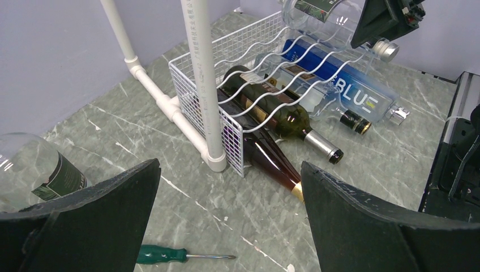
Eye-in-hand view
- The silver cap located at <385, 48>: left or right of the hand?
a. right b. left
- a. right
- How far sideways must you move the gripper to be aligned with the green screwdriver?
a. left by 11.9cm b. right by 11.9cm
- a. left by 11.9cm
- Does the extended centerline of the gripper come within 3cm of the white pipe located at <194, 20>?
a. Yes b. No
- b. No
- Is the dark green bottle located at <288, 123> leftwards compared to the claw?
a. Yes b. No
- b. No
- How far does the camera sit from the green screwdriver?
a. 21.7cm b. 35.8cm
- b. 35.8cm
- How far back from the lens is the white pipe located at <194, 20>?
a. 23.4cm b. 96.0cm c. 60.0cm d. 37.5cm
- a. 23.4cm
- How far ahead of the fingertips, in the direction they point, is the dark green bottle located at <288, 123>?
a. 22.7cm b. 14.2cm
- a. 22.7cm
